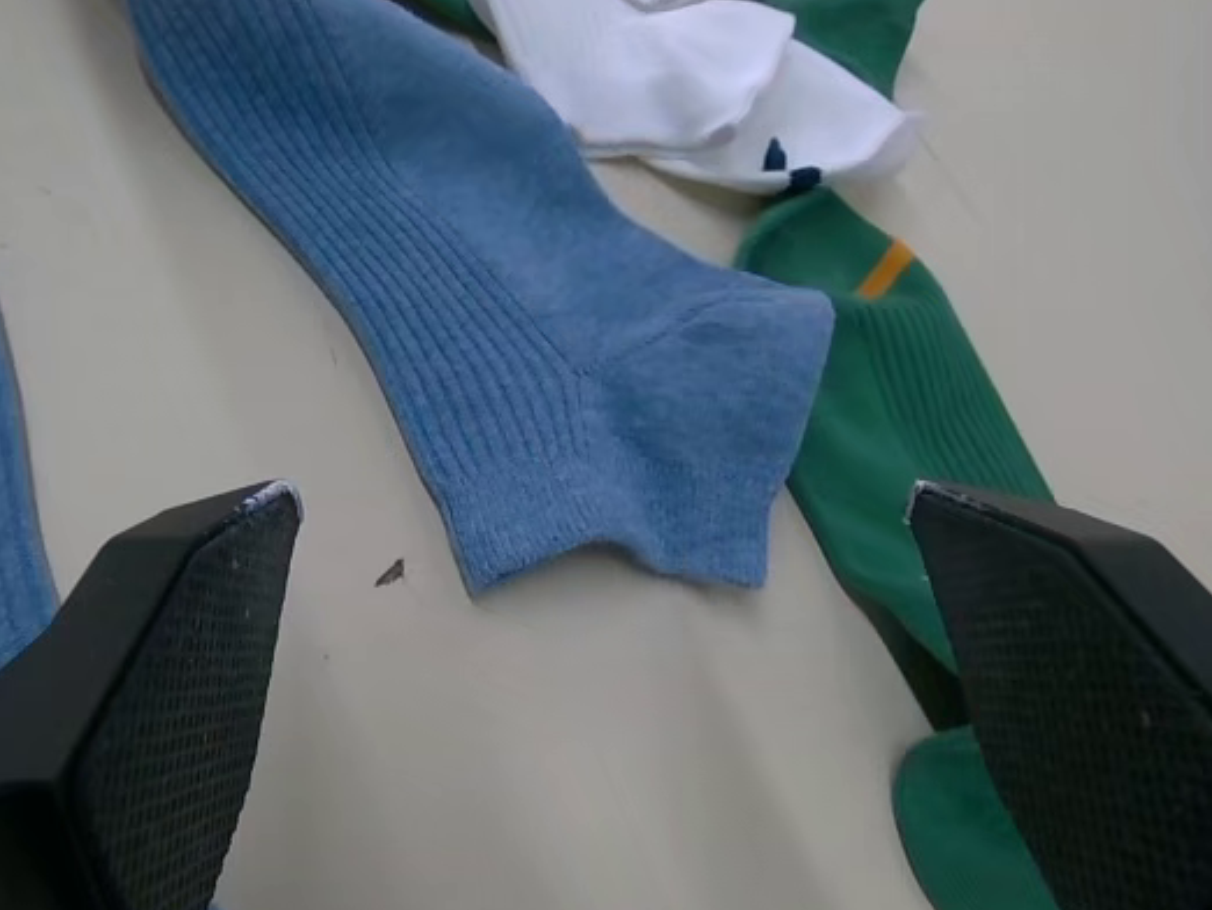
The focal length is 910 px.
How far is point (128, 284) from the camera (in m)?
0.172
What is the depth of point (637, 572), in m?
0.178
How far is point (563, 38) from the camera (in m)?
0.242
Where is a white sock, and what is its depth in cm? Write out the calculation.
Pixel: (665, 82)
Opposite edges: (473, 6), (750, 106)
Apparent span = √((750 - 473)² + (106 - 6)²) = 294 px
Physical span ≈ 7.9 cm
Distance = focal length × physical span / apparent span = 910 × 7.9 / 294 = 24.5 cm
